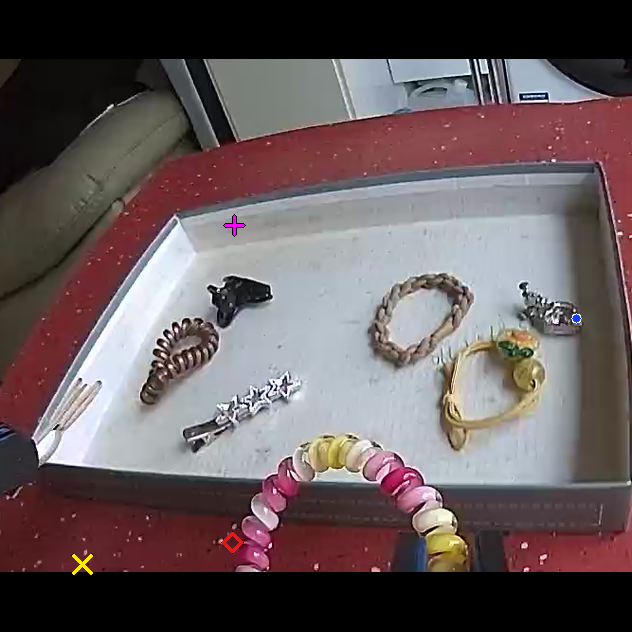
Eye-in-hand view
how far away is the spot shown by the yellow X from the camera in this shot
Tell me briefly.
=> Close to 26.1 cm.
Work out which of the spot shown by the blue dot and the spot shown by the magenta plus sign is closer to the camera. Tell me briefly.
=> The spot shown by the blue dot is nearer the lens.
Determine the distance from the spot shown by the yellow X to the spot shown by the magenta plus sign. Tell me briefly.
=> My estimate is 24.3 cm.
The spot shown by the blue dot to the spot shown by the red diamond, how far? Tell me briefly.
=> It comes to 18.7 cm.
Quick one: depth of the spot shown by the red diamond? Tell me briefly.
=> Close to 24.0 cm.
